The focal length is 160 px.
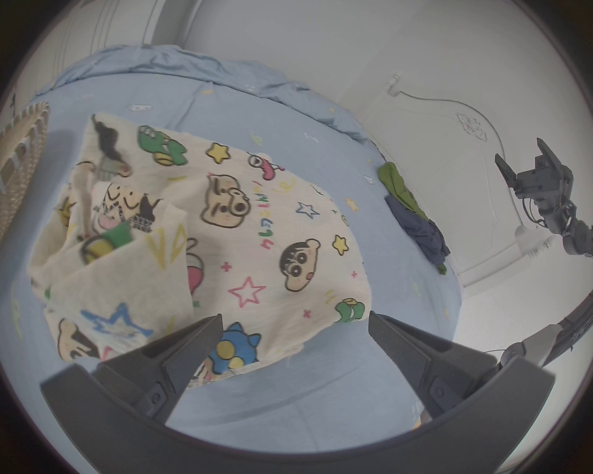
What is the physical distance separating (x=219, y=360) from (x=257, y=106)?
1.754 feet

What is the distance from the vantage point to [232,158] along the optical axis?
14.8 centimetres

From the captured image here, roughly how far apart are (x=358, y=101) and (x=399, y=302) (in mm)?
1723

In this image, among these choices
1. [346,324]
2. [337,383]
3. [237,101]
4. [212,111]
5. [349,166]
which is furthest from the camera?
[349,166]

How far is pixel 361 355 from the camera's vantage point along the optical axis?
15.4 centimetres

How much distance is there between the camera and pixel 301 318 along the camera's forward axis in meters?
0.126

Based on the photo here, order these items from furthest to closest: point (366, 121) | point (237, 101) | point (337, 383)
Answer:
1. point (366, 121)
2. point (237, 101)
3. point (337, 383)

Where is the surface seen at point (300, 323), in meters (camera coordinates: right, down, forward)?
(0.004, 0.071, 0.122)

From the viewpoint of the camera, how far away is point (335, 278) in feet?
0.529

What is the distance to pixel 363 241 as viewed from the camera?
10.71 inches

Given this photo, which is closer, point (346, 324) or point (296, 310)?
point (296, 310)

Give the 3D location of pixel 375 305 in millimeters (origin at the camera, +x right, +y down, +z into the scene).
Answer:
(114, 97, 207)

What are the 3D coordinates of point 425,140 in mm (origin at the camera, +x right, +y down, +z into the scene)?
(771, -576, 702)

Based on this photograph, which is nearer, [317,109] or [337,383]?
[337,383]

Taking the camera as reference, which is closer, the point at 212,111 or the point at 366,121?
the point at 212,111

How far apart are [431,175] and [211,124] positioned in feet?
3.429

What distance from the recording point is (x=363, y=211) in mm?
335

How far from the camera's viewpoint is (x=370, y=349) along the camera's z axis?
163 mm

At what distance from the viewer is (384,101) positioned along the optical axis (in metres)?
0.884

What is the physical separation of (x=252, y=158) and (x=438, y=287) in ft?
1.931

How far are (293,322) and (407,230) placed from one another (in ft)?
1.503

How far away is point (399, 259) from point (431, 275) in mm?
211

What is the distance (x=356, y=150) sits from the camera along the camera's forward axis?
60.2 cm
